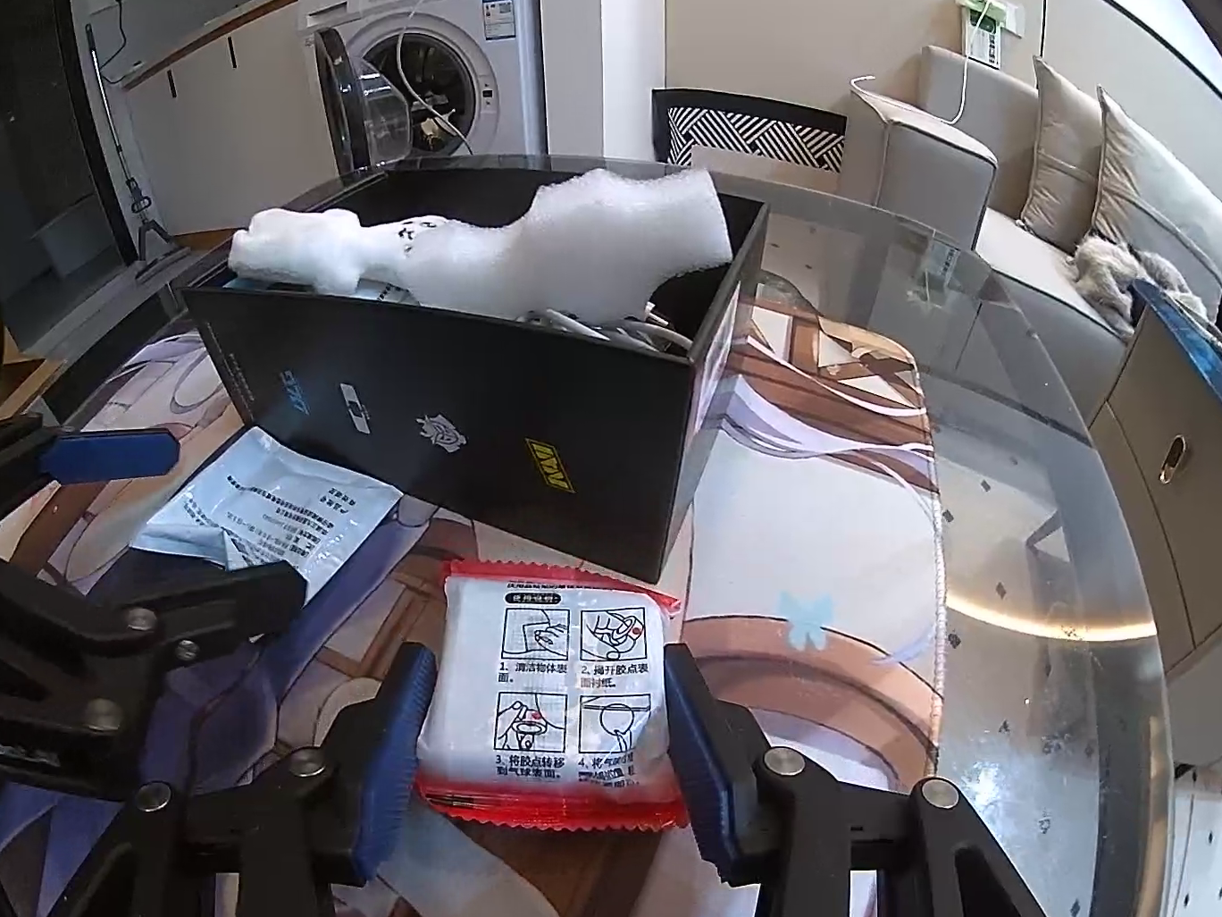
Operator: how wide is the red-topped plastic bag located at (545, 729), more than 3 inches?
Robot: No.
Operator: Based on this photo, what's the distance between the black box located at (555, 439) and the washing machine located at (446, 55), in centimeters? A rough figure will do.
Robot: 123 centimeters.
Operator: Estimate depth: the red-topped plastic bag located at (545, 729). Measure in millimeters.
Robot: 101 millimeters.
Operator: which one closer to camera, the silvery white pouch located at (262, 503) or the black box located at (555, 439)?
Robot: The black box.
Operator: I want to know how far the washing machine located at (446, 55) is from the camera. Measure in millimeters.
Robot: 836 millimeters.
